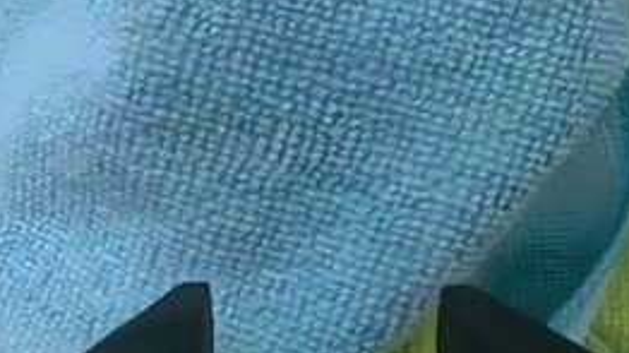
The turquoise towel located at (x=238, y=63) is how far from the camera? [meters] Reply in plain English.
Looks like 0.107 m.

Need depth of the spot at (x=414, y=73) from the camera. [meters] Reply in plain English.
Estimated at 0.107 m.

Is the spot at (x=164, y=94) nearer than 0.2 m to the camera or not?
Yes

